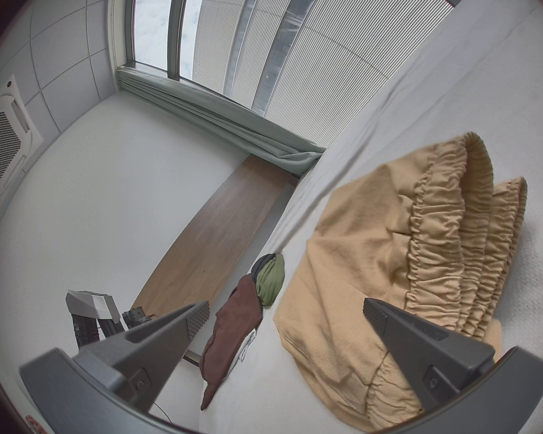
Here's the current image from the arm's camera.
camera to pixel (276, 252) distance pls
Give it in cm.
58.0

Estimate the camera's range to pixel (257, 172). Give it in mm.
1284

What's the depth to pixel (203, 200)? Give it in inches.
43.6

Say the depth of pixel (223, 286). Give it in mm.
891

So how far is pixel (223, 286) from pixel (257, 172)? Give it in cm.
85.0

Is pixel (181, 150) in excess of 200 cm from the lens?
no

